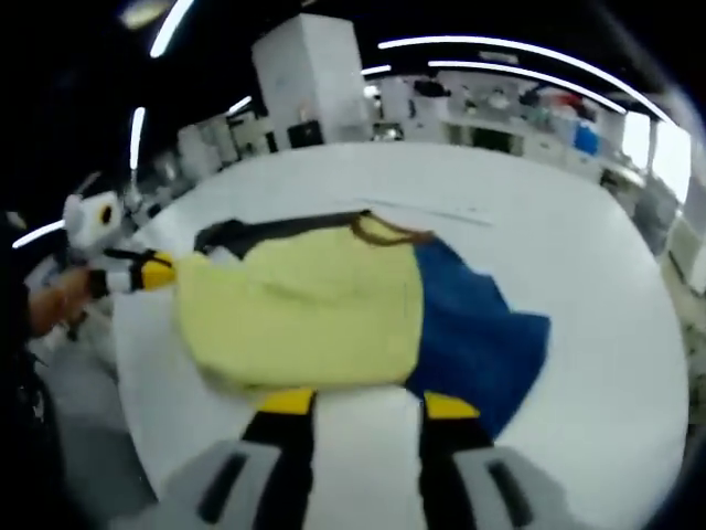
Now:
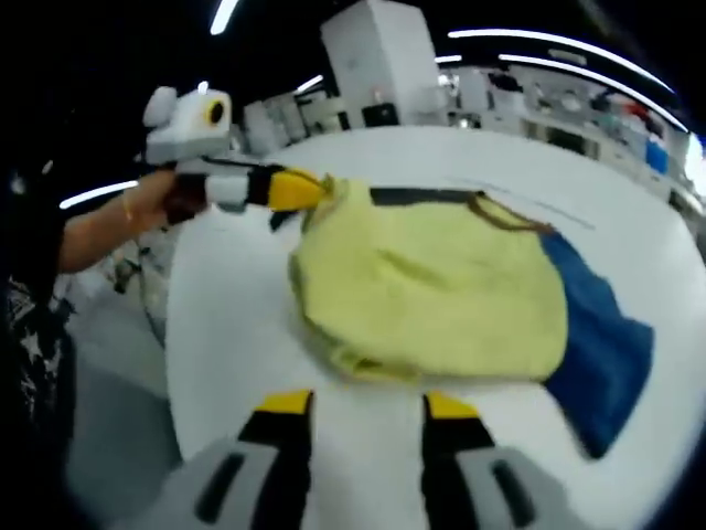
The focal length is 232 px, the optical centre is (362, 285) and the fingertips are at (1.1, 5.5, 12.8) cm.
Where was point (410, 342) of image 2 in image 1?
[279, 363]
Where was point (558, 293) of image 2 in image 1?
[417, 299]
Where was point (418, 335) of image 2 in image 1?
[288, 353]
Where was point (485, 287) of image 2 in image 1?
[352, 303]
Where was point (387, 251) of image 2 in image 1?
[267, 283]
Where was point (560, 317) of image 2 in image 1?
[416, 321]
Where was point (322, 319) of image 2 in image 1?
[205, 360]
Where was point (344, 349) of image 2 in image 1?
[231, 379]
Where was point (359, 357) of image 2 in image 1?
[245, 379]
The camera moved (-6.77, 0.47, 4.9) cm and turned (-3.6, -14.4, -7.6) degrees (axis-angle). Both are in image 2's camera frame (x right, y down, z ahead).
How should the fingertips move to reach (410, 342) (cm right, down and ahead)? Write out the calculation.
In image 1: (279, 363)
Lens distortion: too large to triangulate
Estimated depth: about 16.8 cm
Right of the camera = (x - centre x) * depth / focal length = (410 - 362) * 16.8 / 232 = 3.5 cm
Down from the camera = (y - centre y) * depth / focal length = (342 - 285) * 16.8 / 232 = 4.1 cm
Offset = (right, down, depth) - fingertips = (3.5, 4.1, 16.8) - (1.1, 5.5, 12.8) = (2.4, -1.4, 4.0) cm
Between the fingers? no
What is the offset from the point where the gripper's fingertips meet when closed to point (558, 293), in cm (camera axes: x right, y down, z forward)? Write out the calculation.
In image 1: (417, 299)
Lens distortion: too large to triangulate
Estimated depth: about 15.6 cm
Right of the camera: about 17.9 cm
Down from the camera: about 0.7 cm
Offset = (right, down, depth) - fingertips = (17.9, 0.7, 15.6) - (1.1, 5.5, 12.8) = (16.8, -4.8, 2.8) cm
Between the fingers? no
